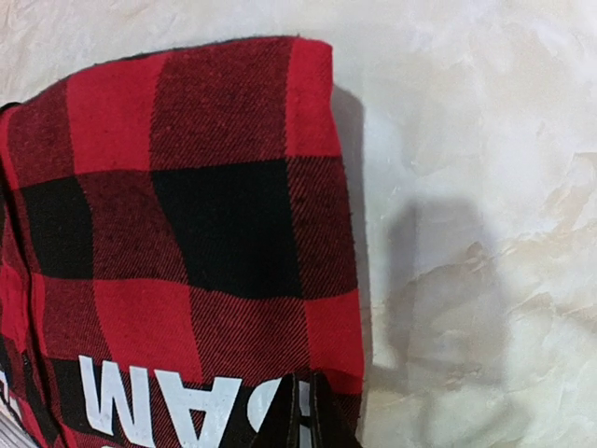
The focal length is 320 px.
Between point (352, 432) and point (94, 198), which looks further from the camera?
point (94, 198)

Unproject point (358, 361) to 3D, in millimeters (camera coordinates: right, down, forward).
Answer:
(19, 46, 97)

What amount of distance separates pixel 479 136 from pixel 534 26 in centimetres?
5.8

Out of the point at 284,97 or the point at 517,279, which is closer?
the point at 284,97

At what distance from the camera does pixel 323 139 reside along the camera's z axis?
0.079 metres

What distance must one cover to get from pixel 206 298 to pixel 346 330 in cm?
4.4

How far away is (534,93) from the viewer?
0.090m

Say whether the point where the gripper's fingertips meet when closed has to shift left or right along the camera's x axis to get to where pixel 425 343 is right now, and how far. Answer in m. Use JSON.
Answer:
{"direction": "right", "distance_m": 0.045}

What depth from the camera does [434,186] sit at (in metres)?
0.102

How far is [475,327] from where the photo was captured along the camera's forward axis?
10.0 cm

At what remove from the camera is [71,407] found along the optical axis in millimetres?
100

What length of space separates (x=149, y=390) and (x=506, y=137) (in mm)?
159

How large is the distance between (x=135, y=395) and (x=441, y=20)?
184mm

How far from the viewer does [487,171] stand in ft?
0.318

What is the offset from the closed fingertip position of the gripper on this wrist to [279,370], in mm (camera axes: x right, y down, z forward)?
(-8, -6, 1)

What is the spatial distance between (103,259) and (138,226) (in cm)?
2.1

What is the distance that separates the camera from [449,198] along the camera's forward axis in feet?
0.331

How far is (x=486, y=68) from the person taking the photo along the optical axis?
0.308ft

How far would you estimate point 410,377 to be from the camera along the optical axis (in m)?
0.107

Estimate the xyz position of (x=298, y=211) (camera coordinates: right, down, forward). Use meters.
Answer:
(0.000, -0.003, 0.082)

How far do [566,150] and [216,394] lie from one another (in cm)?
15.5

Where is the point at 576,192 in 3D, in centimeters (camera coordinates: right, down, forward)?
(10.4, -1.1, 8.8)

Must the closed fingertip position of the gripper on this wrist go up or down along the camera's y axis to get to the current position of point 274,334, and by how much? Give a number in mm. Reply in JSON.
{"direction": "up", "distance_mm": 19}

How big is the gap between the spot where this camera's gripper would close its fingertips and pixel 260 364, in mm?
16
